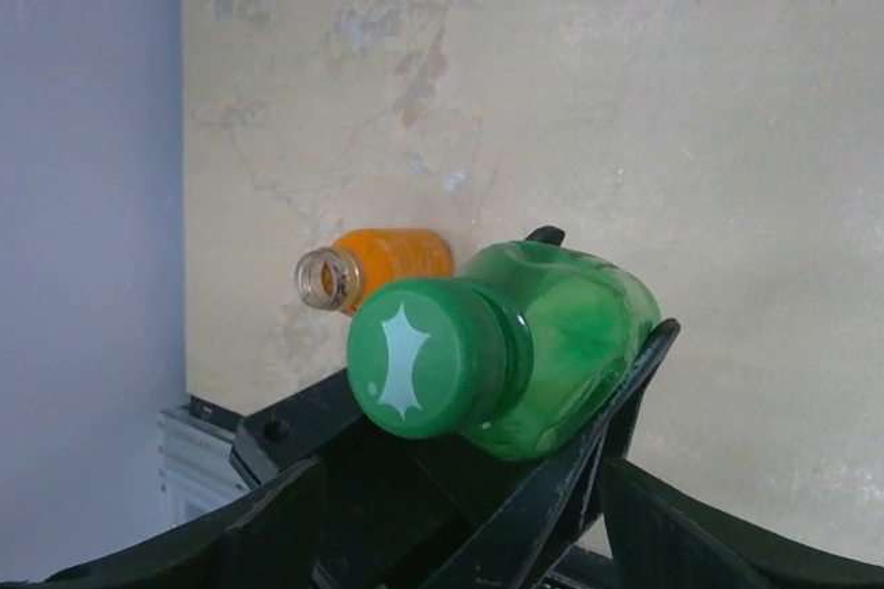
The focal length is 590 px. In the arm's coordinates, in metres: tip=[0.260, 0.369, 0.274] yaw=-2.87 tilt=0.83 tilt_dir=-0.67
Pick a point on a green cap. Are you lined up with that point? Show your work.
Green cap: pixel (426, 336)
Spot straight below the gripper: (490, 463)
Error right in the picture ≈ 0.017 m, after correcting for the viewing angle (in raw pixels, the point is left of the landing spot)
Error up in the picture ≈ 0.040 m
Picture right, in the arm's axes = (cos(yaw), sin(yaw)) = (cos(-2.87), sin(-2.87)) = (-0.963, -0.268)
Picture up, in the arm's axes = (-sin(yaw), cos(yaw)) = (0.268, -0.963)
Move = error right × picture right + error up × picture up = 0.017 × (-0.963, -0.268) + 0.040 × (0.268, -0.963) = (-0.006, -0.043) m
New position = tip + move = (0.260, 0.369) + (-0.006, -0.043) = (0.254, 0.326) m
Distance to move = √((-0.006)² + (-0.043)²) = 0.043 m
Lined up (within 0.02 m)? 0.043 ≥ 0.02, so no
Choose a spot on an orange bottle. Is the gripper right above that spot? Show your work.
Orange bottle: pixel (374, 257)
Spot straight below the gripper: (490, 463)
Error right in the picture ≈ -0.177 m
Error up in the picture ≈ 0.063 m
Picture right, in the arm's axes = (cos(yaw), sin(yaw)) = (cos(-2.87), sin(-2.87)) = (-0.963, -0.268)
Picture up, in the arm's axes = (-sin(yaw), cos(yaw)) = (0.268, -0.963)
Move = error right × picture right + error up × picture up = -0.177 × (-0.963, -0.268) + 0.063 × (0.268, -0.963) = (0.187, -0.013) m
New position = tip + move = (0.260, 0.369) + (0.187, -0.013) = (0.447, 0.356) m
Distance to move = √(0.187² + (-0.013)²) = 0.187 m
Lined up (within 0.02 m)? 0.187 ≥ 0.02, so no
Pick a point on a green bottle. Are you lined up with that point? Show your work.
Green bottle: pixel (495, 350)
Spot straight below the gripper: (490, 463)
Error right in the picture ≈ 0.026 m
Error up in the picture ≈ 0.036 m
Picture right, in the arm's axes = (cos(yaw), sin(yaw)) = (cos(-2.87), sin(-2.87)) = (-0.963, -0.268)
Picture up, in the arm's axes = (-sin(yaw), cos(yaw)) = (0.268, -0.963)
Move = error right × picture right + error up × picture up = 0.026 × (-0.963, -0.268) + 0.036 × (0.268, -0.963) = (-0.015, -0.042) m
New position = tip + move = (0.260, 0.369) + (-0.015, -0.042) = (0.245, 0.327) m
Distance to move = √((-0.015)² + (-0.042)²) = 0.045 m
Lined up (within 0.02 m)? 0.045 ≥ 0.02, so no
